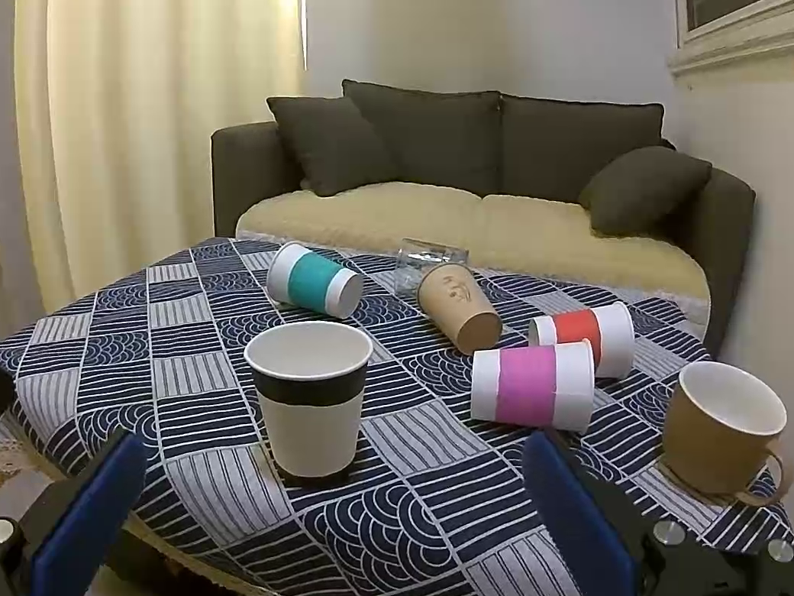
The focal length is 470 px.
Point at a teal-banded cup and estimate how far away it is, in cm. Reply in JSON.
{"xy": [304, 279], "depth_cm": 51.6}
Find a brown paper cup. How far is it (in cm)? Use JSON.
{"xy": [452, 299], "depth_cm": 45.2}
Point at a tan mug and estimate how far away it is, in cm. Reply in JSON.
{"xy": [702, 431], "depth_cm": 23.2}
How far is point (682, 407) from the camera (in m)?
0.255
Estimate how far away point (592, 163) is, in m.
1.188
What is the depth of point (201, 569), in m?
0.335
